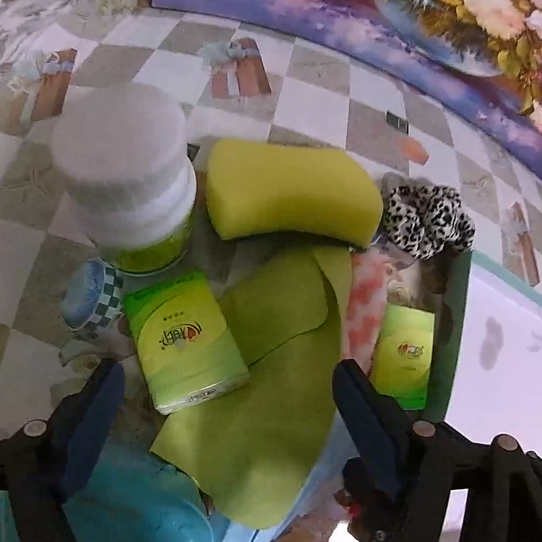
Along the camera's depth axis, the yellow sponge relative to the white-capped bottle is farther.
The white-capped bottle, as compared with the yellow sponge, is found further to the left in the image.
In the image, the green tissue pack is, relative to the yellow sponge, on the left.
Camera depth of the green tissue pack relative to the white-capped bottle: farther.
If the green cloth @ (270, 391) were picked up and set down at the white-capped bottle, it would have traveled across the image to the left.
